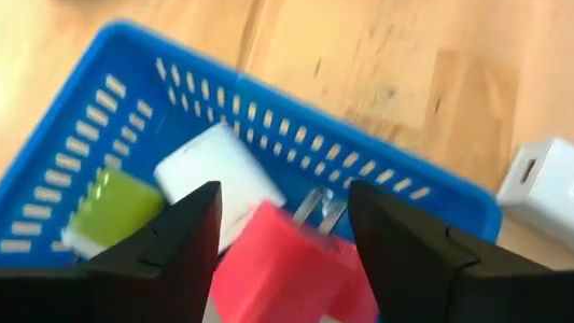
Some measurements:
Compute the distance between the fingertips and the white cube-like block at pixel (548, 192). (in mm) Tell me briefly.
115 millimetres in a straight line.
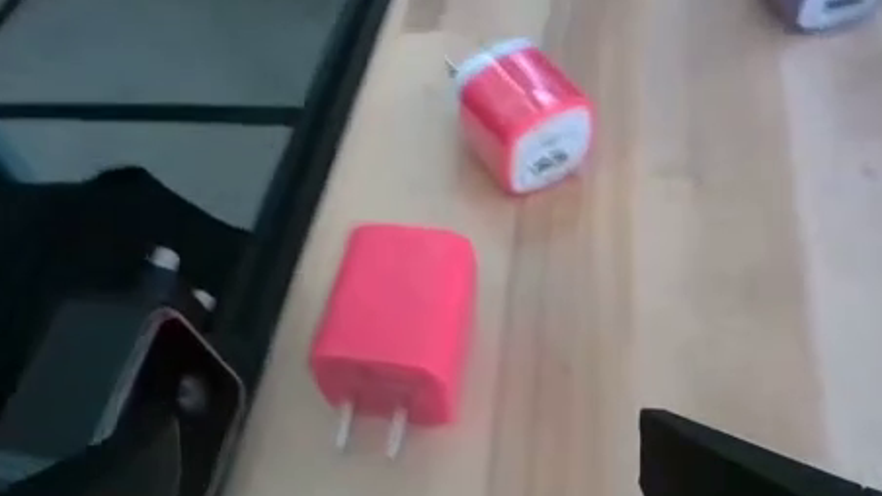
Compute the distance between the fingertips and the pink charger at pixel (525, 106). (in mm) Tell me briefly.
111 millimetres in a straight line.
